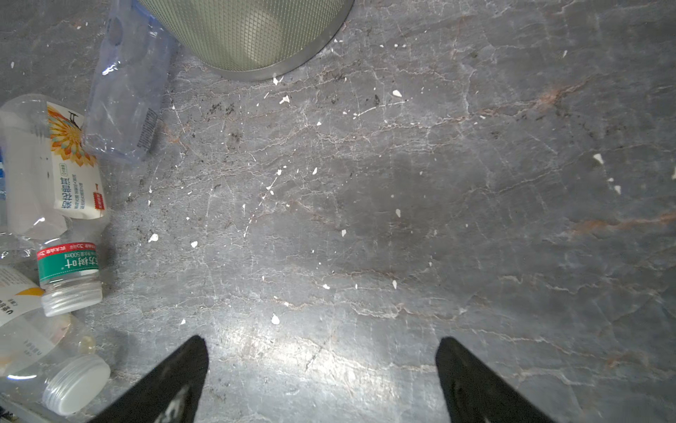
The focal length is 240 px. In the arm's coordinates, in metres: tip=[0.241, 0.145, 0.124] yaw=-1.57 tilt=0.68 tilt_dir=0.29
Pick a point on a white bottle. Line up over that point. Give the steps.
White bottle: at (52, 371)
Going straight down, the gripper lands at: (350, 297)
Gap right in the picture ≈ -0.259 m
Gap up in the picture ≈ -0.061 m
Picture right, in the arm's axes = (cos(yaw), sin(yaw)) = (cos(-1.57), sin(-1.57)) = (0.001, -1.000)
Picture up, in the arm's axes = (-sin(yaw), cos(yaw)) = (1.000, 0.001)
Move = gap right × picture right + gap up × picture up = -0.259 × (0.001, -1.000) + (-0.061) × (1.000, 0.001) = (-0.061, 0.259) m
New position = tip + move = (0.241, 0.145) + (-0.061, 0.259) = (0.180, 0.404) m
Length of the move = √((-0.061)² + 0.259²) = 0.266 m
Lined up to begin with (within 0.02 m)? 0.266 ≥ 0.02, so no
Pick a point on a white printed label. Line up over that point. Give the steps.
White printed label: at (76, 175)
Going straight down, the gripper lands at: (350, 297)
Gap right in the picture ≈ -0.274 m
Gap up in the picture ≈ 0.109 m
Picture right, in the arm's axes = (cos(yaw), sin(yaw)) = (cos(-1.57), sin(-1.57)) = (0.001, -1.000)
Picture up, in the arm's axes = (-sin(yaw), cos(yaw)) = (1.000, 0.001)
Move = gap right × picture right + gap up × picture up = -0.274 × (0.001, -1.000) + 0.109 × (1.000, 0.001) = (0.109, 0.274) m
New position = tip + move = (0.241, 0.145) + (0.109, 0.274) = (0.350, 0.419) m
Length of the move = √(0.109² + 0.274²) = 0.295 m
Lined up to begin with (within 0.02 m)? 0.295 ≥ 0.02, so no
